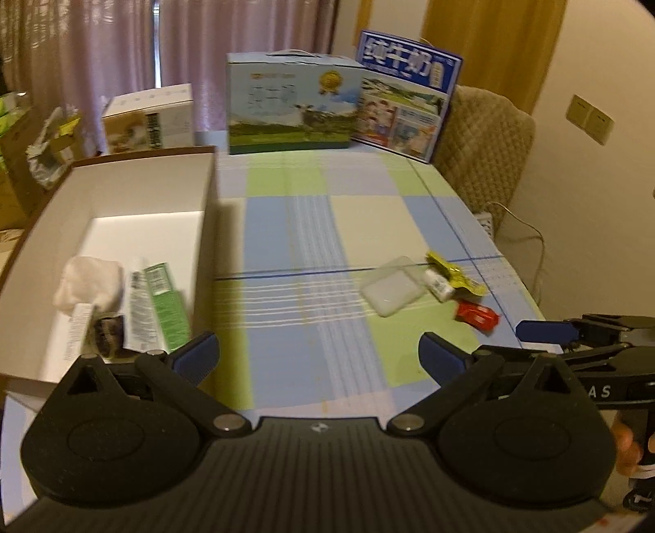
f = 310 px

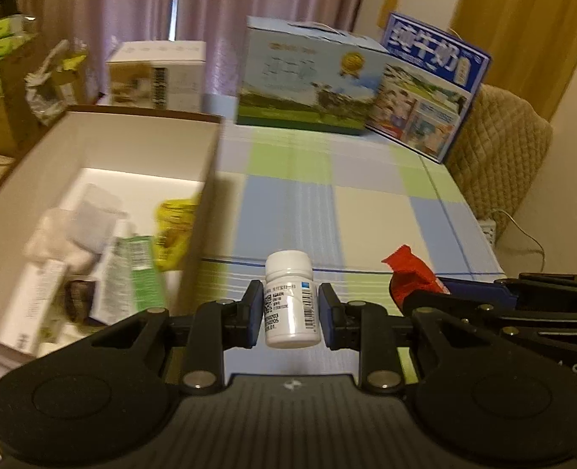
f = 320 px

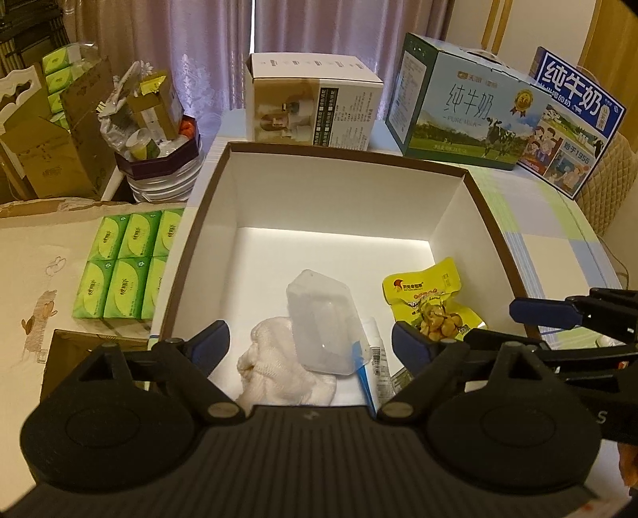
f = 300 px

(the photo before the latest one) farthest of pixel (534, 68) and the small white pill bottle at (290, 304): pixel (534, 68)
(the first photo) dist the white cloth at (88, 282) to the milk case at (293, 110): 48.6 cm
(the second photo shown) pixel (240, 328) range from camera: 10.2 cm
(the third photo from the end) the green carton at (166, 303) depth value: 28.2 cm
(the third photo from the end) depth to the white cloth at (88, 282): 29.3 cm
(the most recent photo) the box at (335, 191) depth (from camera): 30.2 cm
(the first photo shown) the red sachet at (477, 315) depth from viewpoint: 37.1 cm
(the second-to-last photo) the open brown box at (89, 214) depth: 34.8 cm
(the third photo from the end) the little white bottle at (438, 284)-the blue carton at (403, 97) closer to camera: the little white bottle
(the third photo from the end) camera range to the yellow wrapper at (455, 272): 39.8 cm
